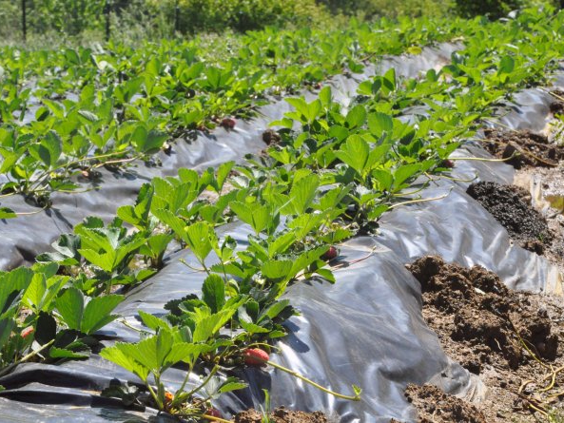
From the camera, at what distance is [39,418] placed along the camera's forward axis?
71.3 inches

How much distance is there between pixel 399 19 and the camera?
12.7m

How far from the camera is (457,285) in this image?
345 cm

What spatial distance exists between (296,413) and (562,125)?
17.8ft

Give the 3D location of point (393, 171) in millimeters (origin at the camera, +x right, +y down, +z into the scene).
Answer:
(564, -203, 3822)

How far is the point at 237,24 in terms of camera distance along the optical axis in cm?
2025

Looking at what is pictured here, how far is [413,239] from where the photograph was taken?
146 inches

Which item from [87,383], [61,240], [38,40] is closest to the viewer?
[87,383]

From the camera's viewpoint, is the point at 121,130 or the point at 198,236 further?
the point at 121,130

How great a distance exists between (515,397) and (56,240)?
2.74 m

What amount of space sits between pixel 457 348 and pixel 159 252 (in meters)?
1.30

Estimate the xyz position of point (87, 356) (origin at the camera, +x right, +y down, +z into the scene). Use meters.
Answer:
(-0.55, 0.41, 2.10)

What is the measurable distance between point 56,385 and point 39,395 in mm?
69

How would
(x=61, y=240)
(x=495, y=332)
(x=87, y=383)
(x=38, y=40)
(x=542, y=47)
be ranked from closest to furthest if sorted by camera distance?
1. (x=87, y=383)
2. (x=61, y=240)
3. (x=495, y=332)
4. (x=542, y=47)
5. (x=38, y=40)

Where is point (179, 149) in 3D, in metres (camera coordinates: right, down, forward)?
(-0.82, -0.49, 5.99)

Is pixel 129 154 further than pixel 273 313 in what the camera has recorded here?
Yes

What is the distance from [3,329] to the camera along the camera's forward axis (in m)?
1.83

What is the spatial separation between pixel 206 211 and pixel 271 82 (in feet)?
14.9

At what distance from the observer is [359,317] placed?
110 inches

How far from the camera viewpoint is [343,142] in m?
4.48

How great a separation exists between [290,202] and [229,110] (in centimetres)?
375

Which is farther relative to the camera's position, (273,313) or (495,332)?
(495,332)

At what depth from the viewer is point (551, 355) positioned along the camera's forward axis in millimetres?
3333
